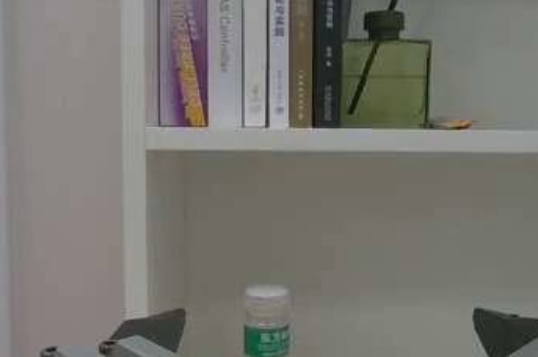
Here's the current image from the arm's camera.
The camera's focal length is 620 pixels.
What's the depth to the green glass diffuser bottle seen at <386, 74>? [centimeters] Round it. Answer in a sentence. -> That's 61 cm.
